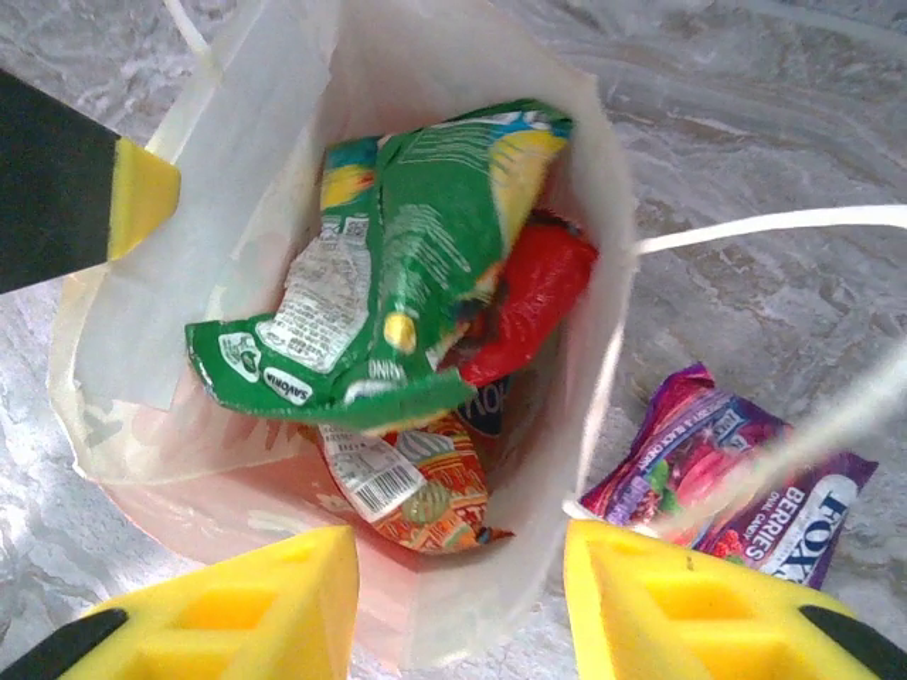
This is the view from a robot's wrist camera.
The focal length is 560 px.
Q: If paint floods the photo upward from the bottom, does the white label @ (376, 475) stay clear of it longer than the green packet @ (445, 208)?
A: no
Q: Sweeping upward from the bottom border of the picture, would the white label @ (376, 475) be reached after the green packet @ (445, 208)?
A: no
